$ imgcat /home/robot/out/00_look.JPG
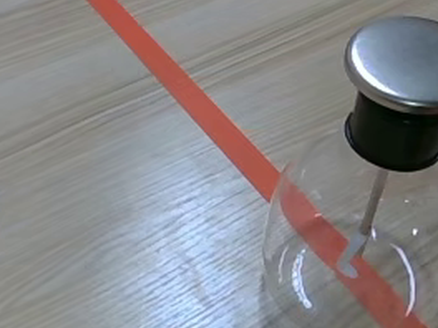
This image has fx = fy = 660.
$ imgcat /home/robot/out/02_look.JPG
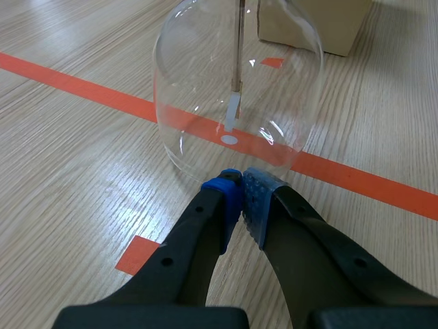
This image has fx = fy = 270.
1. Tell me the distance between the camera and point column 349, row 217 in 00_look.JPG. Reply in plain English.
The camera sees point column 349, row 217 in 00_look.JPG at a depth of 27.9 centimeters.
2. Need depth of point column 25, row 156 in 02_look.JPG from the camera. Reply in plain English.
From where the picture was taken, point column 25, row 156 in 02_look.JPG is about 18.2 centimeters away.
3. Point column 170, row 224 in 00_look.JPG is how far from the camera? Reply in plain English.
Along the camera's viewing axis, point column 170, row 224 in 00_look.JPG is 37.1 centimeters out.
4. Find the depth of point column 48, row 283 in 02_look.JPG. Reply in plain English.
From the look of it, point column 48, row 283 in 02_look.JPG is 13.2 centimeters from the camera.
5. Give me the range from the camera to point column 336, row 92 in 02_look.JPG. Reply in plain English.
The depth of point column 336, row 92 in 02_look.JPG is 23.5 centimeters.
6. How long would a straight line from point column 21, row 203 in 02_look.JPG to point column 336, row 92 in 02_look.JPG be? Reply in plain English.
The Euclidean distance from point column 21, row 203 in 02_look.JPG to point column 336, row 92 in 02_look.JPG measures 25.0 centimeters.
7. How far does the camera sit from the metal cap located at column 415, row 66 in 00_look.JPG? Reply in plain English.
The scene depth at the metal cap located at column 415, row 66 in 00_look.JPG is 23.3 centimeters.
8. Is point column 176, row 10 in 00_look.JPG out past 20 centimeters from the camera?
yes
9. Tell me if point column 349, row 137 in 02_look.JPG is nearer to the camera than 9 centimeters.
no
